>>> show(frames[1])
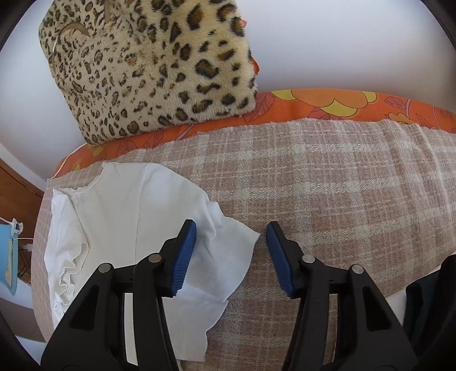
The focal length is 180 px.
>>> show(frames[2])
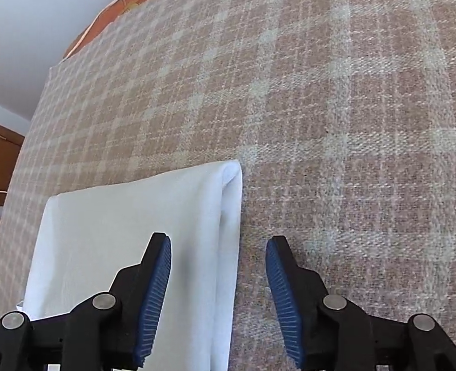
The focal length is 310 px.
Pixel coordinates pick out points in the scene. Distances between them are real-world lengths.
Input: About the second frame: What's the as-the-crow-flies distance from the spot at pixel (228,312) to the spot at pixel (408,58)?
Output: 136 millimetres.
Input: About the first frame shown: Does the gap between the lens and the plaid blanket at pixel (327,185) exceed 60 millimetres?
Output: Yes.
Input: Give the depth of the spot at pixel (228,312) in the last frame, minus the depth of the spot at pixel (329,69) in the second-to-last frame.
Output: -72 millimetres.
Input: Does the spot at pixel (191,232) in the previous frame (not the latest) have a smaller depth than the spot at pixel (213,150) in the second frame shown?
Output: Yes.
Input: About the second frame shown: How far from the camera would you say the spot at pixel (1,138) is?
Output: 1342 millimetres.
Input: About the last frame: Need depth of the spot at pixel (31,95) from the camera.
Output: 1124 millimetres.
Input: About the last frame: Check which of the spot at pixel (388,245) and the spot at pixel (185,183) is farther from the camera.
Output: The spot at pixel (185,183).
